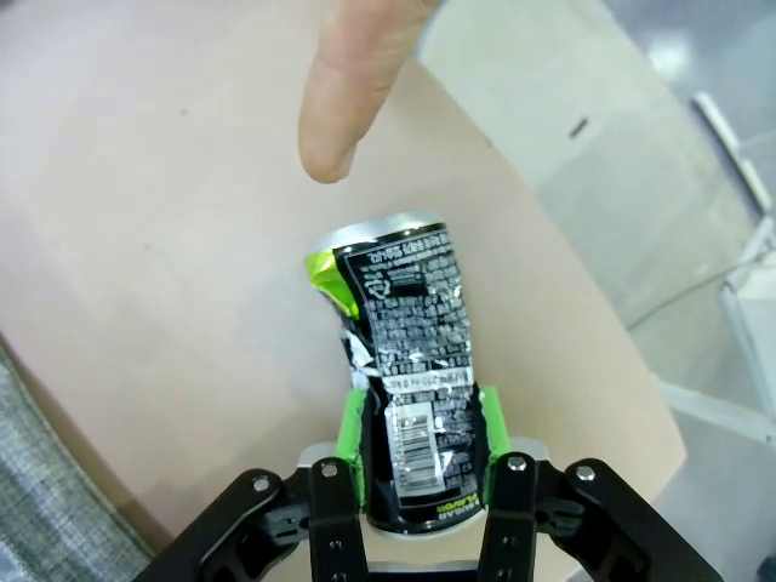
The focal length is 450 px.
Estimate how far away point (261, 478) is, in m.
0.103
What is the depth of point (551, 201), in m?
1.073
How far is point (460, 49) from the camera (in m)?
1.038
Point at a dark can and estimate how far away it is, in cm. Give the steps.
Position in the image: (386, 272)
Opposite edges: (354, 387), (470, 359)
Apparent size = sqrt((470 - 354)^2 + (387 - 359)^2) = 119 px
Physical size ≈ 3.9 cm
Depth = focal length * physical size / apparent size = 450 * 3.9 / 119 = 14.7 cm
